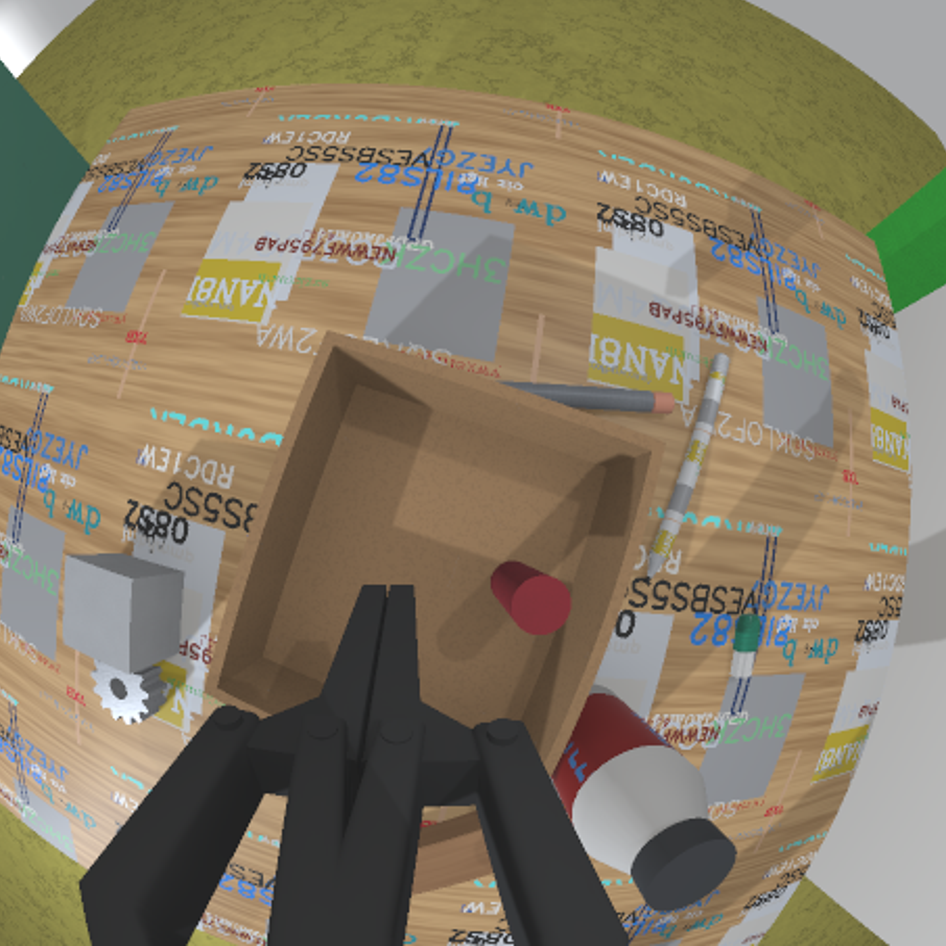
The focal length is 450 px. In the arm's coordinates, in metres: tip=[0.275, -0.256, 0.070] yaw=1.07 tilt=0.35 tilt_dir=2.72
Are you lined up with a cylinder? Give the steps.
Cylinder: at (531, 598)
Where the gripper would land: (412, 568)
Offset right in the picture ≈ 0.044 m
Offset up in the picture ≈ -0.005 m
Picture right, in the arm's axes = (cos(yaw), sin(yaw)) = (cos(1.07), sin(1.07)) = (0.480, 0.877)
Picture up, in the arm's axes = (-sin(yaw), cos(yaw)) = (-0.877, 0.480)
Move = offset right * picture right + offset up * picture up = 0.044 * (0.480, 0.877) + (-0.005) * (-0.877, 0.480) = (0.026, 0.036) m
Target = tip + move = (0.275, -0.256) + (0.026, 0.036) = (0.301, -0.220) m
Distance to move = sqrt(0.026^2 + 0.036^2) = 0.044 m
Lined up (within 0.02 m)? 0.044 >= 0.02, so no
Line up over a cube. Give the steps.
Cube: at (122, 610)
Where the gripper would land: (412, 568)
Offset right in the picture ≈ -0.130 m
Offset up in the picture ≈ -0.025 m
Picture right, in the arm's axes = (cos(yaw), sin(yaw)) = (cos(1.07), sin(1.07)) = (0.480, 0.877)
Picture up, in the arm's axes = (-sin(yaw), cos(yaw)) = (-0.877, 0.480)
Move = offset right * picture right + offset up * picture up = -0.130 * (0.480, 0.877) + (-0.025) * (-0.877, 0.480) = (-0.040, -0.126) m
Target = tip + move = (0.275, -0.256) + (-0.040, -0.126) = (0.235, -0.382) m
Distance to move = sqrt((-0.040)^2 + (-0.126)^2) = 0.132 m
Lined up before the move (within 0.02 m)? 0.132 >= 0.02, so no
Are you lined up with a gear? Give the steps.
Gear: at (138, 692)
Where the gripper would land: (412, 568)
Offset right in the picture ≈ -0.146 m
Offset up in the picture ≈ -0.077 m
Picture right, in the arm's axes = (cos(yaw), sin(yaw)) = (cos(1.07), sin(1.07)) = (0.480, 0.877)
Picture up, in the arm's axes = (-sin(yaw), cos(yaw)) = (-0.877, 0.480)
Move = offset right * picture right + offset up * picture up = -0.146 * (0.480, 0.877) + (-0.077) * (-0.877, 0.480) = (-0.003, -0.165) m
Target = tip + move = (0.275, -0.256) + (-0.003, -0.165) = (0.272, -0.421) m
Distance to move = sqrt((-0.003)^2 + (-0.165)^2) = 0.165 m
Lined up (within 0.02 m)? 0.165 >= 0.02, so no
